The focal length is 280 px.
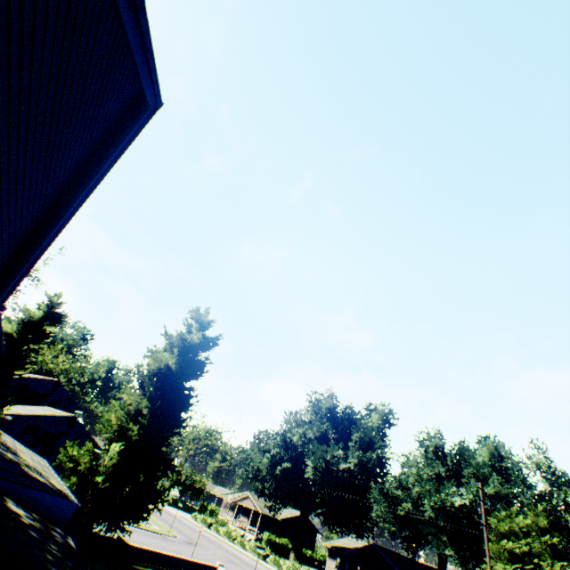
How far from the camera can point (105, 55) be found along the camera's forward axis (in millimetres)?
4609

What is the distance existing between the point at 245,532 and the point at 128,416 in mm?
46977

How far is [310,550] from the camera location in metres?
50.8

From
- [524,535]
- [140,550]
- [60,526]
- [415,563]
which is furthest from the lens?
[415,563]

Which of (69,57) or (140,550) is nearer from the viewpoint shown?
(69,57)

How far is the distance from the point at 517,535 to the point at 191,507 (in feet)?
193

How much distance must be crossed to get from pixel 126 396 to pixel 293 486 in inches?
1160

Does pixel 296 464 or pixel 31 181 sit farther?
pixel 296 464

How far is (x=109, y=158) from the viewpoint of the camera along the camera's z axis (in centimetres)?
688

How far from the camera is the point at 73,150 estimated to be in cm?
605

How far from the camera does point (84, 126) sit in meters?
5.70

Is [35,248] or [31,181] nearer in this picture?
[31,181]

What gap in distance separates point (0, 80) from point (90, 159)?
4020 millimetres

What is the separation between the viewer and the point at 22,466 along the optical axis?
7168 mm

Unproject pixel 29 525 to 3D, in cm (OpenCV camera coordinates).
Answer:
(-496, 468, 554)

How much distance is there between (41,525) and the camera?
6.08 metres

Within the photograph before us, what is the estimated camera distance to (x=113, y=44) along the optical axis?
15.0 ft

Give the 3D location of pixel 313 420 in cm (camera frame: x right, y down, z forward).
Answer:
(452, 2189, 4594)

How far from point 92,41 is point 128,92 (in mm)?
2303

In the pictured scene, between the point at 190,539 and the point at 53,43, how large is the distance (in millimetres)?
43044

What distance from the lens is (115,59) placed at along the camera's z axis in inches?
193

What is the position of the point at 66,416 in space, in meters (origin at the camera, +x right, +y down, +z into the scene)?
(-25.03, 15.04, 32.62)

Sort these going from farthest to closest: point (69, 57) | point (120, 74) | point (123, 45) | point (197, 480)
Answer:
point (197, 480), point (120, 74), point (123, 45), point (69, 57)
